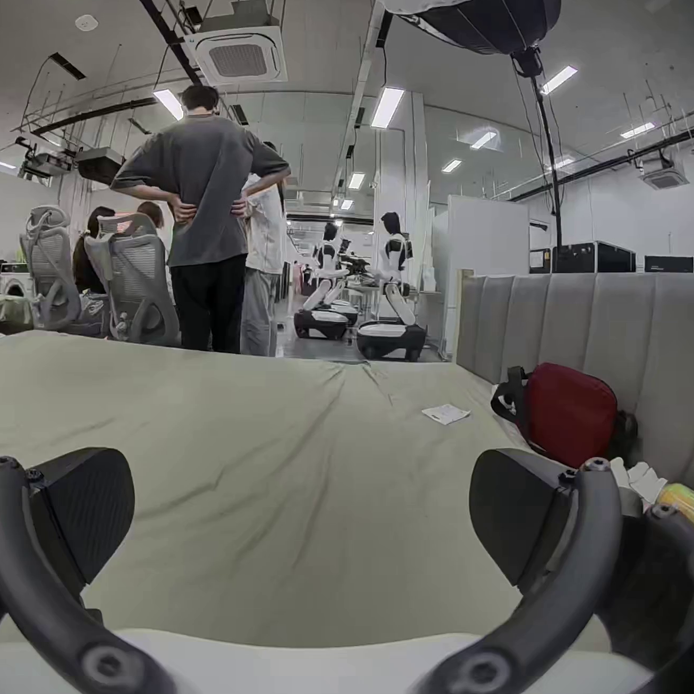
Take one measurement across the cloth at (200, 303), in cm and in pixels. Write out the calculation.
True size ≈ 28.1 cm
Opposite edges: (175, 303), (242, 303)
Size in the image = 242 - 175 = 67 px
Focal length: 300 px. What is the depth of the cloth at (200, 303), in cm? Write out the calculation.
Distance = focal length * true size / size in the image = 300 * 28.1 / 67 = 125.8 cm
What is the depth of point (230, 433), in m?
0.531
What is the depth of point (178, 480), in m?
0.368
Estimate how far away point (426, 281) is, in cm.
348.8
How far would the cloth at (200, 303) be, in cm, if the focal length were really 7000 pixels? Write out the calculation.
Distance = focal length * true size / size in the image = 7000 * 28.1 / 67 = 2935.8 cm
